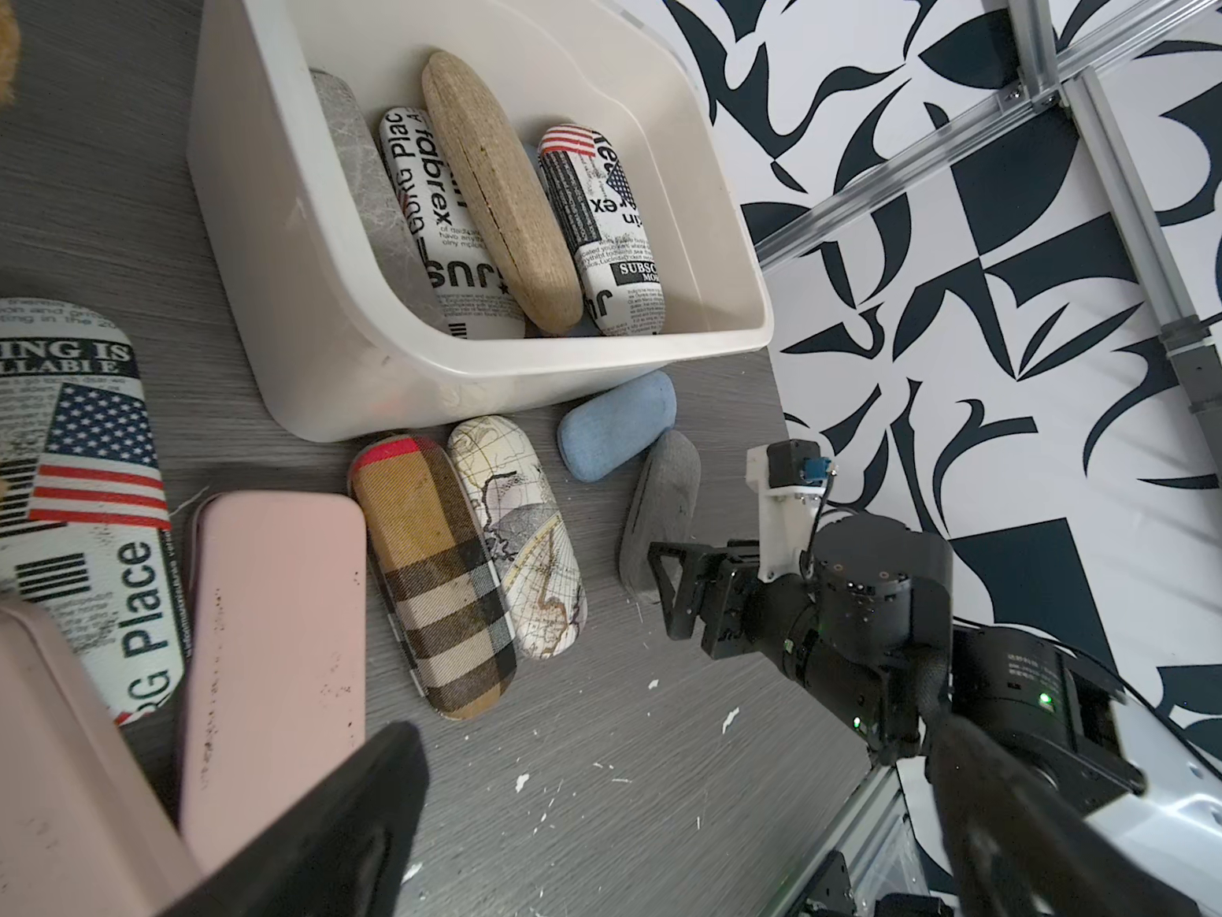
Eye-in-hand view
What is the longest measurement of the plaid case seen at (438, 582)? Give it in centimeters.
15.6 cm

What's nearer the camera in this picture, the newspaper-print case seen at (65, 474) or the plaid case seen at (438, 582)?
The newspaper-print case

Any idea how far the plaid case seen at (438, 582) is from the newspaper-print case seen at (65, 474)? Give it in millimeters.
151 mm

